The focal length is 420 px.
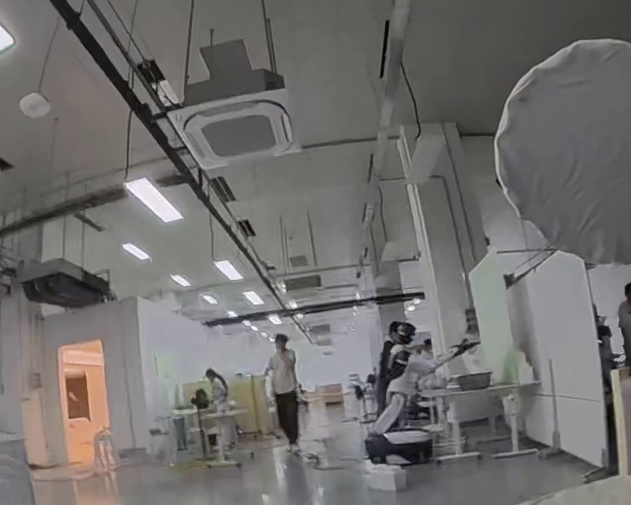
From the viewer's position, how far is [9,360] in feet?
19.93

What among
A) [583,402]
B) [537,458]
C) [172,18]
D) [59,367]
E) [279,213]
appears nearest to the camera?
[583,402]

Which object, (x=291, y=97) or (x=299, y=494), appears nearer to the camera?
(x=299, y=494)

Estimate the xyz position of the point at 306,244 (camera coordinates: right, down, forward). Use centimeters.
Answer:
(-17.8, -17.9, 860.3)

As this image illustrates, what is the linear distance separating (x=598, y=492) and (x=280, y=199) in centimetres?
796.1

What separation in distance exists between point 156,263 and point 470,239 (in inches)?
228.95

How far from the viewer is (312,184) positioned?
825.7 cm

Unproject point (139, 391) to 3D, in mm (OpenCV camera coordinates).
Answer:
(-3064, 2255, 6529)

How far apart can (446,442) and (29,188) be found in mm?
7847

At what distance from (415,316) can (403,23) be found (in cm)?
528.3

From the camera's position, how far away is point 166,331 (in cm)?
745.1

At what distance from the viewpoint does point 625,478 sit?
1.03m

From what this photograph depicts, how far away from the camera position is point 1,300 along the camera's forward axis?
254.29 inches

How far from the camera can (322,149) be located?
735.9cm

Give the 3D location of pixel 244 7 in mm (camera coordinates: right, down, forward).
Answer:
(-793, -2929, 4476)

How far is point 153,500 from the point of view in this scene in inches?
136.93

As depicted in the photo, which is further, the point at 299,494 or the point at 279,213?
the point at 279,213

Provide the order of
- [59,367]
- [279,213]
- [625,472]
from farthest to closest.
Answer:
1. [279,213]
2. [59,367]
3. [625,472]

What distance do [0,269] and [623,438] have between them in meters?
8.33

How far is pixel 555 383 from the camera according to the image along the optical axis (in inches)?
127.88

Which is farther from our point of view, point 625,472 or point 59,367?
point 59,367

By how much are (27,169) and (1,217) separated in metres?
1.19

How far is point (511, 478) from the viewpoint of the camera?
2.73 m
